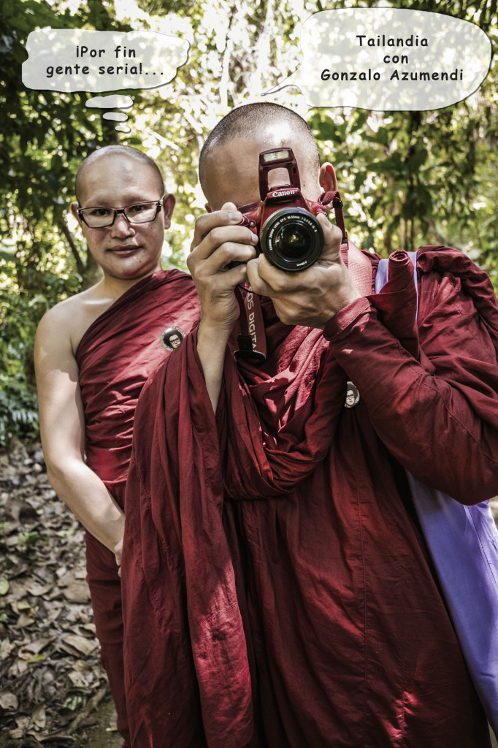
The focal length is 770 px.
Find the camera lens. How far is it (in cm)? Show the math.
Pixel: (291, 239)
Opposite edges: (289, 208), (294, 272)
Size in the image = √((294 - 289)² + (272 - 208)²) = 64 px
True size ≈ 6.8 cm
Depth = focal length × true size / size in the image = 770 × 6.8 / 64 = 81.8 cm
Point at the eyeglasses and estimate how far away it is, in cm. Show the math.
Pixel: (128, 212)
Opposite edges: (81, 218), (160, 210)
Size in the image = √((160 - 81)² + (218 - 210)²) = 79 px
True size ≈ 12.9 cm
Depth = focal length × true size / size in the image = 770 × 12.9 / 79 = 125.7 cm
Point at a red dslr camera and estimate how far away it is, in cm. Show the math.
Pixel: (284, 217)
Opposite edges: (272, 148), (296, 271)
Size in the image = √((296 - 272)² + (271 - 148)²) = 125 px
True size ≈ 13.3 cm
Depth = focal length × true size / size in the image = 770 × 13.3 / 125 = 81.9 cm
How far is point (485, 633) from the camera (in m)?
0.88
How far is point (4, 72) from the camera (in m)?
1.60
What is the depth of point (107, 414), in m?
1.17
